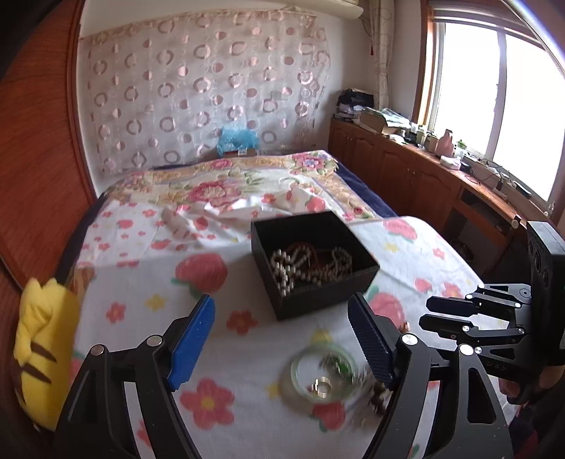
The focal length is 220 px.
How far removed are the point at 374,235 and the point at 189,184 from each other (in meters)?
1.017

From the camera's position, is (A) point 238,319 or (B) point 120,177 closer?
(A) point 238,319

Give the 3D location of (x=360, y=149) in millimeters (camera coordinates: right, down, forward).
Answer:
(694, -812, 1735)

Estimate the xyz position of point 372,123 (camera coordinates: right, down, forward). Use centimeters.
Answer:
(75.4, -97.7, 151.8)

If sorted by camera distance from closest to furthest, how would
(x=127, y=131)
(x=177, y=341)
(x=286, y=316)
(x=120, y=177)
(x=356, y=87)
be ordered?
1. (x=177, y=341)
2. (x=286, y=316)
3. (x=127, y=131)
4. (x=120, y=177)
5. (x=356, y=87)

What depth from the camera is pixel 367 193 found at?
43.75 inches

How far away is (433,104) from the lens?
4.298 ft

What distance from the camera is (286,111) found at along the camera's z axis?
5.899 ft

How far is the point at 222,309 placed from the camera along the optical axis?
0.810ft

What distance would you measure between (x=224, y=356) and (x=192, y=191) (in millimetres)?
979

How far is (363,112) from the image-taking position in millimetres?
1575

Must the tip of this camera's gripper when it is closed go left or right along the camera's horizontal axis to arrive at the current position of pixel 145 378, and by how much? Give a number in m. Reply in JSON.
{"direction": "left", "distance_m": 0.044}

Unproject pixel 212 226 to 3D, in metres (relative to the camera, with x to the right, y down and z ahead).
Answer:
(-0.265, -0.051, 0.790)

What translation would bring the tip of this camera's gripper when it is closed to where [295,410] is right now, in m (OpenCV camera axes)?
(0.012, 0.128, 0.030)

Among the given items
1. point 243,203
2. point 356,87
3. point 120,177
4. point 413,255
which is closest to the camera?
point 413,255

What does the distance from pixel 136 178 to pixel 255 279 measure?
3.910ft

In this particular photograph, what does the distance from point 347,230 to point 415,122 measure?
189.6 centimetres

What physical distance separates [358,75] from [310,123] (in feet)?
2.677

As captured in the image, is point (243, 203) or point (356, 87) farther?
point (356, 87)

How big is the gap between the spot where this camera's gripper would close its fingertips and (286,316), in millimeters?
114

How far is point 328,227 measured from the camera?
1.075ft

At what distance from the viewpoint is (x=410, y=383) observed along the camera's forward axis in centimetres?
4.8

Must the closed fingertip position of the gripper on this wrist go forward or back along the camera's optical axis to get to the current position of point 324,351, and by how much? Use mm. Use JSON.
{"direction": "forward", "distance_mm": 82}

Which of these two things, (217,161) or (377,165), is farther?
(377,165)

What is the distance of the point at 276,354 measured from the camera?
0.683ft

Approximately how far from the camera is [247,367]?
0.195 metres

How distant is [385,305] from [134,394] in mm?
326
